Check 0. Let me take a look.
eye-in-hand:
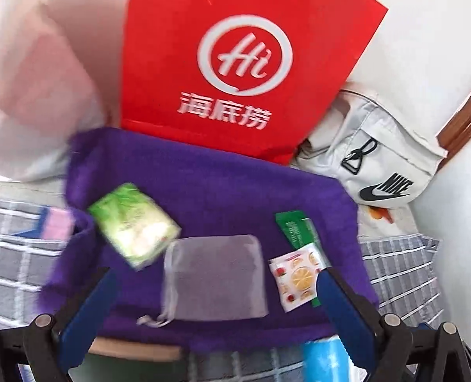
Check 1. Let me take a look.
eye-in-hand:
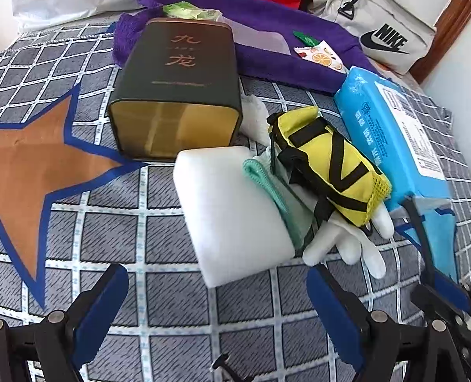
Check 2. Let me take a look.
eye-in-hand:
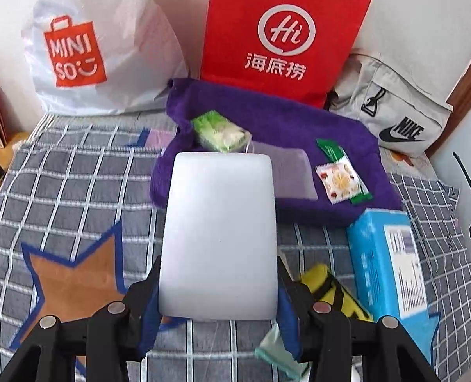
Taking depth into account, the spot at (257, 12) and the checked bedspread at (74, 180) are 0.329 metres apart.
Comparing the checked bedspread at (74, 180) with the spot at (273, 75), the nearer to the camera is the checked bedspread at (74, 180).
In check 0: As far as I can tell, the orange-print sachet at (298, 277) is 0.252 metres from the camera.
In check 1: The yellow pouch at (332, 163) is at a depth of 0.170 metres.
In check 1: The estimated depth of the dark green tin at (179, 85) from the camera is 0.125 metres.
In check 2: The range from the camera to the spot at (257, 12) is 0.263 metres.
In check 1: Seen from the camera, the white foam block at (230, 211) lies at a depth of 0.131 metres.
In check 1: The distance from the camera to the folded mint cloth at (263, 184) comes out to 0.141 metres.
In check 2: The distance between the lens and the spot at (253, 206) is 0.102 metres.
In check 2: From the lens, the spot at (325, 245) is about 0.282 metres away.
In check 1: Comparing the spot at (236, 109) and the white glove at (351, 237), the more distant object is the white glove at (351, 237).
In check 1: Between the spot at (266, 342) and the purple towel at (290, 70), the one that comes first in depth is the spot at (266, 342).
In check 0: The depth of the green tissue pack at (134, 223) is 0.200 metres.
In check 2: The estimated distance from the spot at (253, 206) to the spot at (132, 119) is 0.299 metres.
